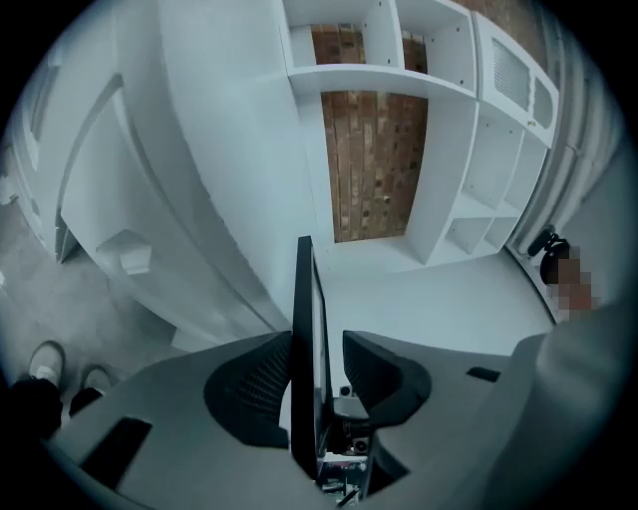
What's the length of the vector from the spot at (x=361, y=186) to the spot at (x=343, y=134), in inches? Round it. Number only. 10
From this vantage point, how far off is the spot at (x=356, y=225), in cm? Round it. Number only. 86
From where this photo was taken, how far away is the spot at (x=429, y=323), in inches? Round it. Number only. 27
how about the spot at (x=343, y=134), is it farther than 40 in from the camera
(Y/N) N.
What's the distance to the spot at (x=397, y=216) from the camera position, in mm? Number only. 821
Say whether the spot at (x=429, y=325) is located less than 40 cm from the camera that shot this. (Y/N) N.
